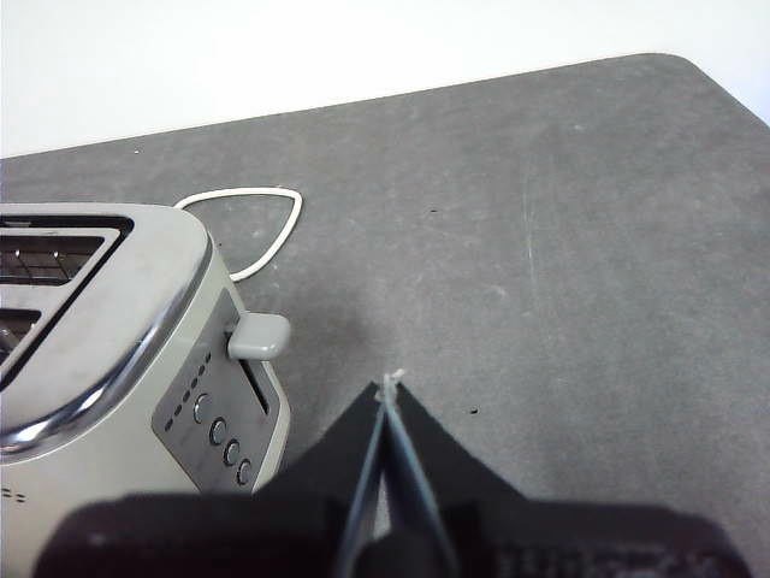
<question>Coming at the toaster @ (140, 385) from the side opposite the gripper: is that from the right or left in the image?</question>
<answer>Left</answer>
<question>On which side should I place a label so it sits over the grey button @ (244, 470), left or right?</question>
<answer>Left</answer>
